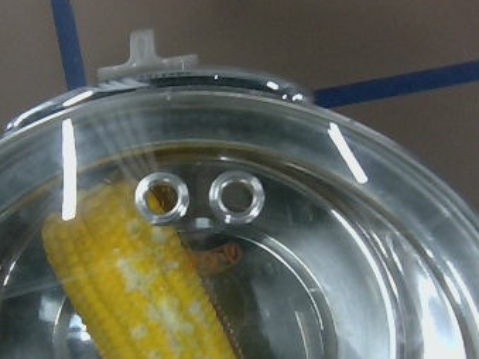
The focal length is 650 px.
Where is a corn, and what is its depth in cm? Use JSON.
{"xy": [126, 272], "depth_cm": 25.2}
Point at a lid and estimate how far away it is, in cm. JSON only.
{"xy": [180, 232], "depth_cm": 26.7}
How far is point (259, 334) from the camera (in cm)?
30.0
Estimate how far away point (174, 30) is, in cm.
32.6
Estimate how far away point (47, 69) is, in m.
0.329
